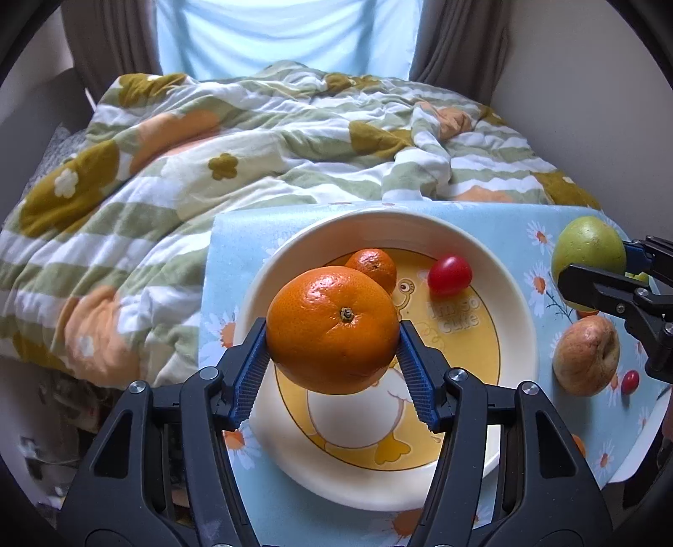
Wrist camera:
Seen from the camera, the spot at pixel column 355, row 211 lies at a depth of 7 inches.
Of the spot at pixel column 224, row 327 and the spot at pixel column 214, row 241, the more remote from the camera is the spot at pixel column 214, row 241.
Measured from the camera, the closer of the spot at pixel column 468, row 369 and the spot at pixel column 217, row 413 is the spot at pixel column 217, row 413.
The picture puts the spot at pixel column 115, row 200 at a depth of 16 inches.
